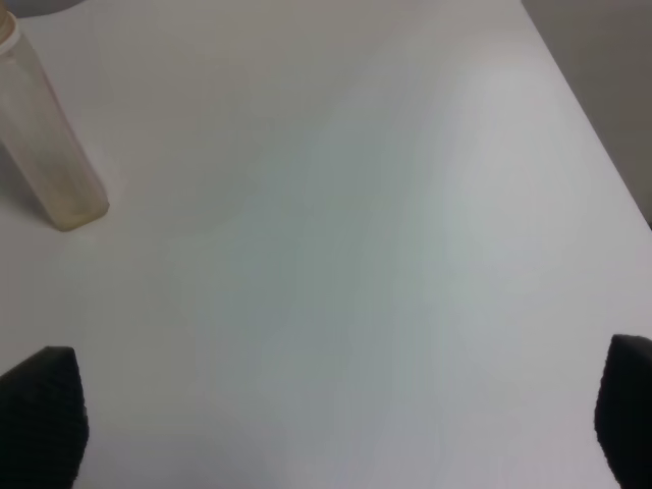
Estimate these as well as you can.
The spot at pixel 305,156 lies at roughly 544 millimetres from the camera.
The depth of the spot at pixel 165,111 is 586 millimetres.
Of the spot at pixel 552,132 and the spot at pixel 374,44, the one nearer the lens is the spot at pixel 552,132.
